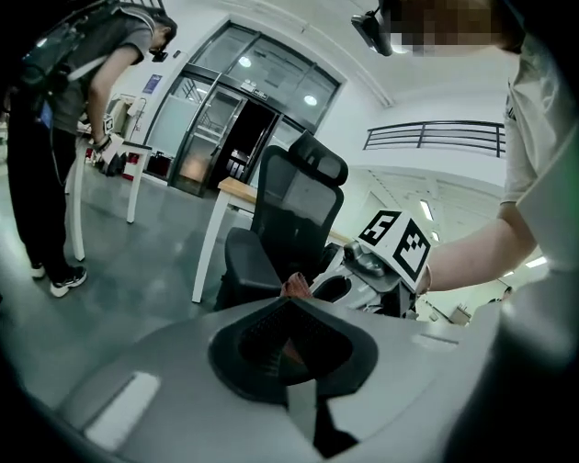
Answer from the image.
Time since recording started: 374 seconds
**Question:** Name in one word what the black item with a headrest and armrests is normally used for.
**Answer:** sitting

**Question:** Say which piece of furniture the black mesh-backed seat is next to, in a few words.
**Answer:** a wood-topped desk

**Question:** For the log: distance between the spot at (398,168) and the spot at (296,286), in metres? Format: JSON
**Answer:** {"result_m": 3.2}

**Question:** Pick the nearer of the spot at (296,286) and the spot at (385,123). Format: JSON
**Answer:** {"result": "spot at (296,286)"}

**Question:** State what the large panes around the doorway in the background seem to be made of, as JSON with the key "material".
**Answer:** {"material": "glass"}

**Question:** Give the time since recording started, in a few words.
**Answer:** 374 seconds

